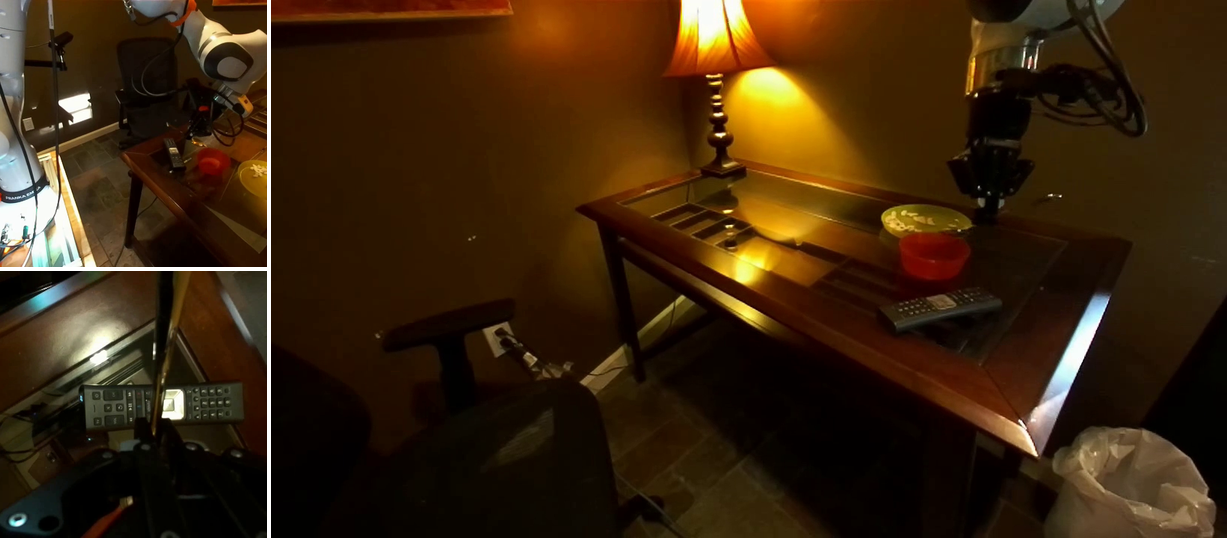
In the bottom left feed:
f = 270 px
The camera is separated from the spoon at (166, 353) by 13.0 cm.
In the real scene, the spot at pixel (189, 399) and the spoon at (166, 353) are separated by 17.9 cm, point to point.
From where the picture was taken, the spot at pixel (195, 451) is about 12.9 cm away.
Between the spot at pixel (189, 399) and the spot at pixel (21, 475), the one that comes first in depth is the spot at pixel (189, 399).
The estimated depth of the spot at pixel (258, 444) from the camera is 36.3 cm.
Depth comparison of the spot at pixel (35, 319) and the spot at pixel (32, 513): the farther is the spot at pixel (35, 319).
